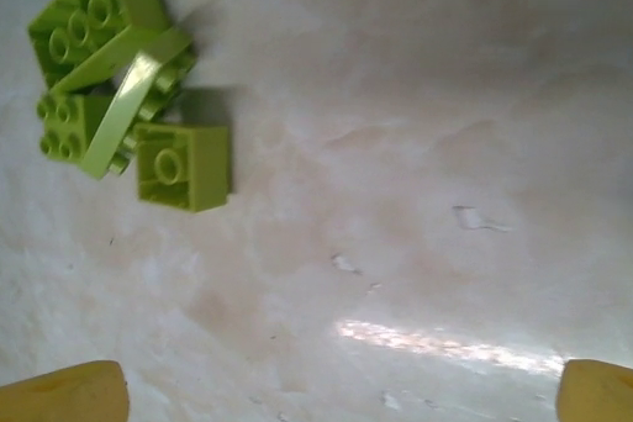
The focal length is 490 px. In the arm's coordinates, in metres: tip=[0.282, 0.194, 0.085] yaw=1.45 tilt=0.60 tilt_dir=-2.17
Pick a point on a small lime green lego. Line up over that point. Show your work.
Small lime green lego: pixel (70, 116)
Where the gripper would land: (464, 272)
Offset right in the image ≈ -0.166 m
Offset up in the image ≈ 0.049 m
Image right, in the arm's axes = (cos(yaw), sin(yaw)) = (cos(1.45), sin(1.45)) = (0.121, 0.993)
Image up, in the arm's axes = (-sin(yaw), cos(yaw)) = (-0.993, 0.121)
Move = offset right * image right + offset up * image up = -0.166 * (0.121, 0.993) + 0.049 * (-0.993, 0.121) = (-0.069, -0.159) m
New position = tip + move = (0.282, 0.194) + (-0.069, -0.159) = (0.213, 0.035) m
Distance to move = sqrt((-0.069)^2 + (-0.159)^2) = 0.173 m
Lined up already (within 0.02 m)? 0.173 >= 0.02, so no
